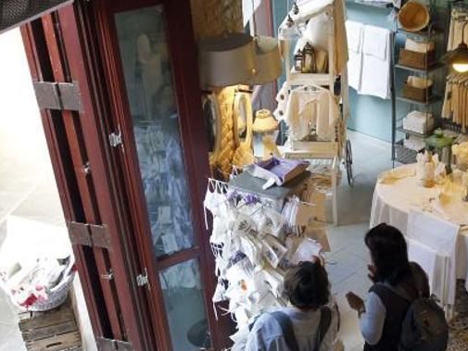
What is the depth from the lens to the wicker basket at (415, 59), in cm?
800.0
